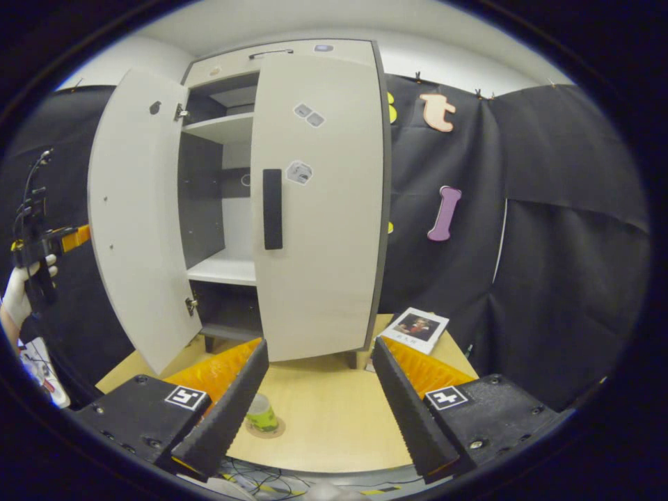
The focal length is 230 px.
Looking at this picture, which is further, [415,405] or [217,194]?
[217,194]

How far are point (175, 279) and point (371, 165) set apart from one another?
0.54m

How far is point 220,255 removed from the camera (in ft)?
2.18

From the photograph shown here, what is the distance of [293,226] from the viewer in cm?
40.8

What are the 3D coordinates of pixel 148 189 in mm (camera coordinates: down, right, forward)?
(-148, -378, 325)

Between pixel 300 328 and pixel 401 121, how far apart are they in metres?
1.02

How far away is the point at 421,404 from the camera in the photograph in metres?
0.07

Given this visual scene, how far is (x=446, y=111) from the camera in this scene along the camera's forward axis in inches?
31.05

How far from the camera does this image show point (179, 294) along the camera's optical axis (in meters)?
0.47

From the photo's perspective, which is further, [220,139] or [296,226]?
[220,139]

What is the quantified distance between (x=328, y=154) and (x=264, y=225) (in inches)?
7.53

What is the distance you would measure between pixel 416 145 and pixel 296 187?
2.519ft

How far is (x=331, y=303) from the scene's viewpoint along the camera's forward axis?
48.0 cm

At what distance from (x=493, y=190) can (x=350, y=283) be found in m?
0.95

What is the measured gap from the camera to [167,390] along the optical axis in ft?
0.18

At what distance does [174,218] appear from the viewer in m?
0.43

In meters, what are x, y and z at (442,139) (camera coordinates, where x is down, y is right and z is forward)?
(-0.588, 0.518, 0.836)

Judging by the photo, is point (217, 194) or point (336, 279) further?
point (217, 194)

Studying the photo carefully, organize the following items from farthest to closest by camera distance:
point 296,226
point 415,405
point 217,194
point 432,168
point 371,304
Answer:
1. point 432,168
2. point 217,194
3. point 371,304
4. point 296,226
5. point 415,405

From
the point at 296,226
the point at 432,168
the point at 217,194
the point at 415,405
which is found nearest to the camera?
the point at 415,405

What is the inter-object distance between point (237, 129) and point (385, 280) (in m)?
0.93

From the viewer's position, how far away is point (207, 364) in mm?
94

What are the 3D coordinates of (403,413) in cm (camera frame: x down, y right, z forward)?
(8.6, 3.5, 7.4)
